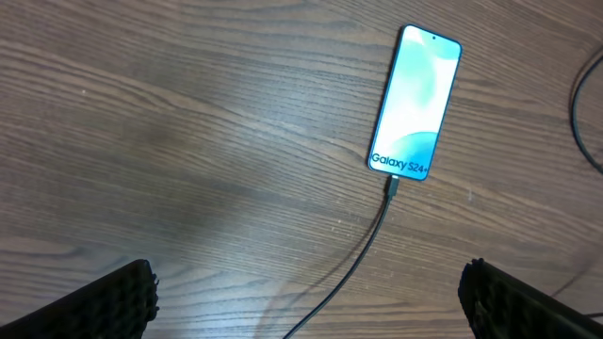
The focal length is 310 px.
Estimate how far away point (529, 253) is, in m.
0.408
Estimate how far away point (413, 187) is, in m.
0.352
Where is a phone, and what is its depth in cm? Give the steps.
Location: (428, 55)
Edge pixels: (395, 174), (434, 32)
Size in the image = sqrt((434 - 395)^2 + (174 - 32)^2) = 147 px
Physical size ≈ 15.5 cm
Distance from the camera = focal length * physical size / size in the image = 310 * 15.5 / 147 = 32.7 cm
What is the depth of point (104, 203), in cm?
28.0
